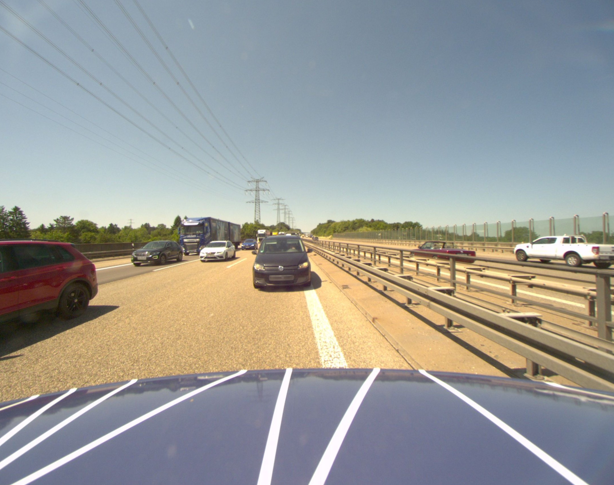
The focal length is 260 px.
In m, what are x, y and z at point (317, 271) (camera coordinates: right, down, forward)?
(0.41, 1.33, 12.24)

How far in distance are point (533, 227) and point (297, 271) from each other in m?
30.1

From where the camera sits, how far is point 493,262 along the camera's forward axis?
10369 millimetres

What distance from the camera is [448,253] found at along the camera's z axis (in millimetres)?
13093

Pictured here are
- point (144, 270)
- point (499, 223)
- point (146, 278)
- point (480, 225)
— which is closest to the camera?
point (146, 278)

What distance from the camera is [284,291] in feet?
25.6

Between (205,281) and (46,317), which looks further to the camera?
(205,281)

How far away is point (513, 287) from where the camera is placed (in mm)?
5389

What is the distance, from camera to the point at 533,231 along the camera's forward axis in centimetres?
2738

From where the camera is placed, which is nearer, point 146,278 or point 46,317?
point 46,317

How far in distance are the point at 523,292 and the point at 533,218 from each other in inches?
1122

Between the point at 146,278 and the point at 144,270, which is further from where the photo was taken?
the point at 144,270

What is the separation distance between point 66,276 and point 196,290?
150 inches

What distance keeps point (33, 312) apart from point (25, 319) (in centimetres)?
15

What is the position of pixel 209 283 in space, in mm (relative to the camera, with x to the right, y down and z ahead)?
(-3712, 1553, 9488)

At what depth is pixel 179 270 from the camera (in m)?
13.7

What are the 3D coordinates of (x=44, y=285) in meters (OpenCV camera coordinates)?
(-4.74, 0.77, 4.32)

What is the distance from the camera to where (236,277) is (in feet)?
35.9

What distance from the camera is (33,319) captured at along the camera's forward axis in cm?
410

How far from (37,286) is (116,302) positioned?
2.87 m

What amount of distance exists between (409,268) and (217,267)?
10.5 metres

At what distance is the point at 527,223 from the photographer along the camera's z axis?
27.9m

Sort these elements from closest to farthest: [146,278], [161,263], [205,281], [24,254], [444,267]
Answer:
[24,254]
[444,267]
[205,281]
[146,278]
[161,263]
